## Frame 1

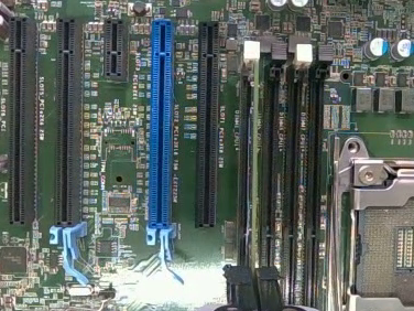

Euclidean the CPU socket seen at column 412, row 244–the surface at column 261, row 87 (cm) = 10.2
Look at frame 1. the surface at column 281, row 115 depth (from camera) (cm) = 19.7
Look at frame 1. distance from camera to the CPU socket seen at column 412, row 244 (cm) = 19.8
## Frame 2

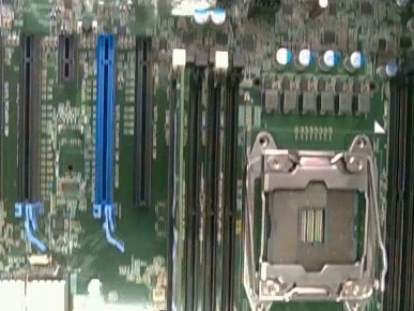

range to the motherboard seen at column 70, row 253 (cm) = 22.5
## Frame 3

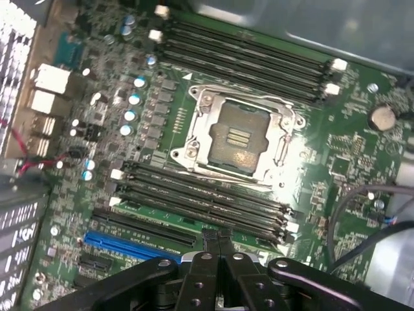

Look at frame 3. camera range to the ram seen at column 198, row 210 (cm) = 21.8
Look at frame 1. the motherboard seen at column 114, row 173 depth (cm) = 20.2
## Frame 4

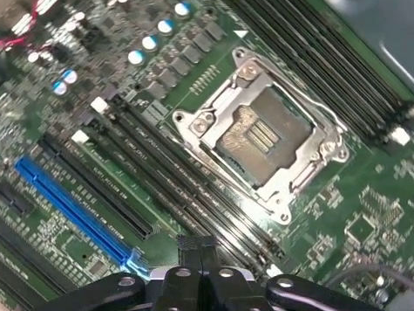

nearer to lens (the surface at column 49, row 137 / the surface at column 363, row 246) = surface at column 49, row 137
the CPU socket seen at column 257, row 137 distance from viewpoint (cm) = 22.5
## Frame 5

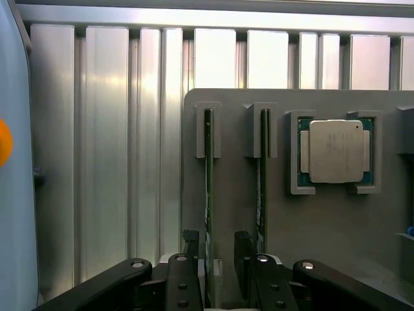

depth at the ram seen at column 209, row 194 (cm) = 16.7
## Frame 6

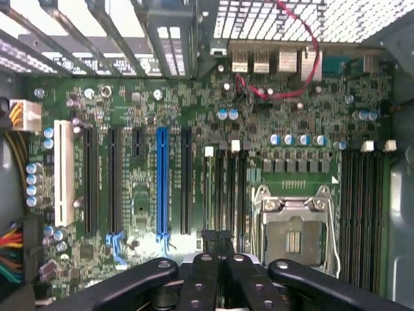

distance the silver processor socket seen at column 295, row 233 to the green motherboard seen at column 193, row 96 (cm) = 15.2
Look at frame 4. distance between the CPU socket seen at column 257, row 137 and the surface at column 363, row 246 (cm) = 10.5
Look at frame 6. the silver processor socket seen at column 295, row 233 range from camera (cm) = 22.9
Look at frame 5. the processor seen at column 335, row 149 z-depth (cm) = 17.2
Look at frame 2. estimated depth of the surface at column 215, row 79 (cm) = 23.4
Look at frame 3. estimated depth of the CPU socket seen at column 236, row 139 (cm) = 21.7
